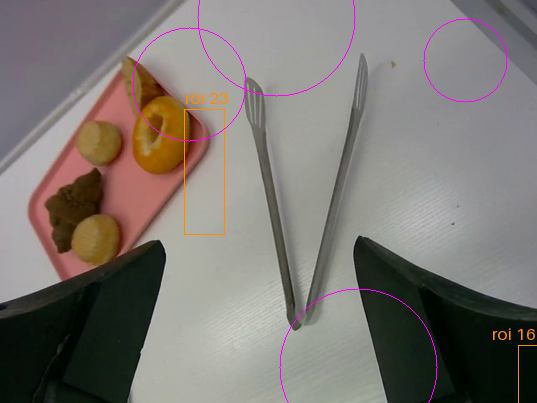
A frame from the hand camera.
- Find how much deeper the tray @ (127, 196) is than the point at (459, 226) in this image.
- 16.6 centimeters.
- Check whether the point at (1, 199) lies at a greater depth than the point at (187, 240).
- Yes.
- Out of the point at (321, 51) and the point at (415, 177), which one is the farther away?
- The point at (321, 51).
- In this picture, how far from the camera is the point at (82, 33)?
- 48.0 centimeters.
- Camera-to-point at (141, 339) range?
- 12.4 centimeters.
